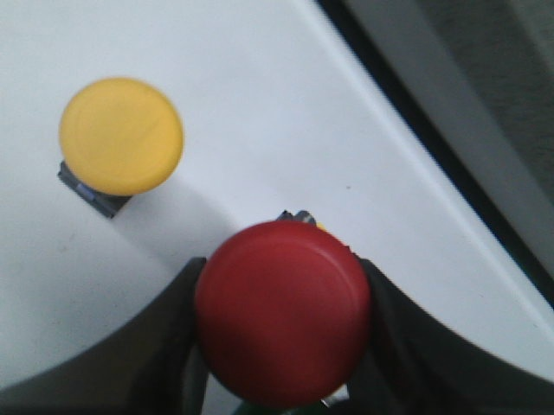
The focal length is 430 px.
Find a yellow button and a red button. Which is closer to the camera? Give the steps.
Yellow button: pixel (119, 125), depth ≈ 13.9 cm
Red button: pixel (283, 290), depth ≈ 9.3 cm
Depths: 9.3 < 13.9
Closer to the camera: red button
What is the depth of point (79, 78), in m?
0.21
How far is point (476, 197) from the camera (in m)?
0.30
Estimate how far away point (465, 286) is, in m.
0.29
